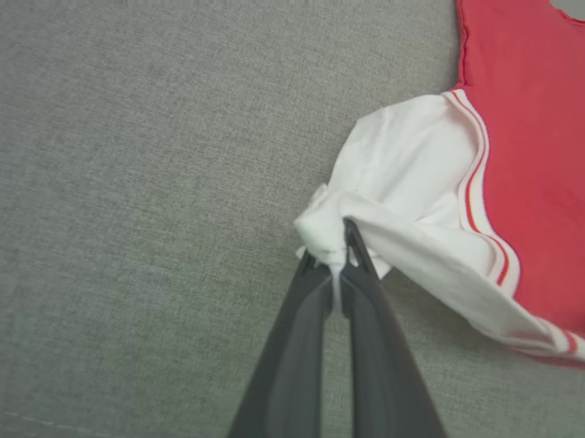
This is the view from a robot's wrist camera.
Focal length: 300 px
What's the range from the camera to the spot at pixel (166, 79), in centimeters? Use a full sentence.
The spot at pixel (166, 79) has a depth from the camera of 14 centimeters.

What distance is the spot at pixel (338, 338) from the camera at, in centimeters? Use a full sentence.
The estimated depth of the spot at pixel (338, 338) from the camera is 13 centimeters.

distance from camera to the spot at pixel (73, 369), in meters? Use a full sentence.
From the viewpoint of this photo, the spot at pixel (73, 369) is 0.11 meters away.

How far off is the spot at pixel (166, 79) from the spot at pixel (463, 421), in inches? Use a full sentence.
The straight-line distance between the spot at pixel (463, 421) and the spot at pixel (166, 79) is 8 inches.

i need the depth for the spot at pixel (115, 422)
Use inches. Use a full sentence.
In camera coordinates, the spot at pixel (115, 422) has a depth of 4 inches.

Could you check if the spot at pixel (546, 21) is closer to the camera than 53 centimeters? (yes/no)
Yes

